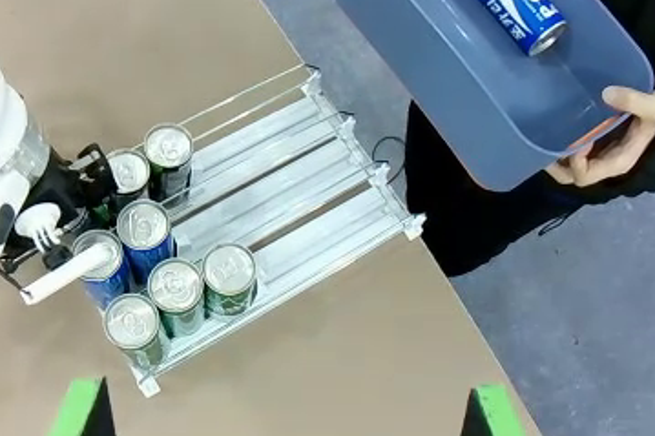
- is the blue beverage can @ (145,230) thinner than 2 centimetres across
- no
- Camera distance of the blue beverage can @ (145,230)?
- Maybe 61.6 centimetres.
